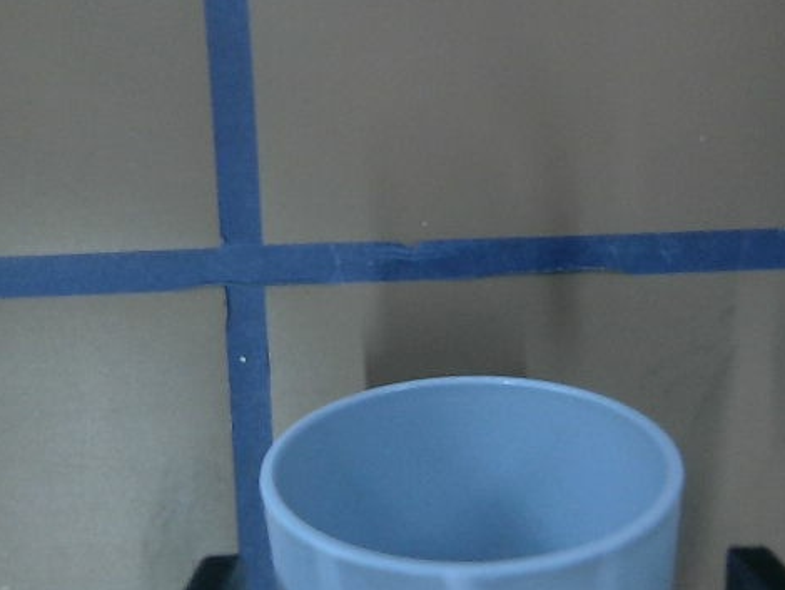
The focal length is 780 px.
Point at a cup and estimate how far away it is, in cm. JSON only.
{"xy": [473, 528], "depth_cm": 18.5}
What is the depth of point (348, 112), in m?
0.18
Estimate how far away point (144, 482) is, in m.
0.19
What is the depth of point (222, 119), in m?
0.18
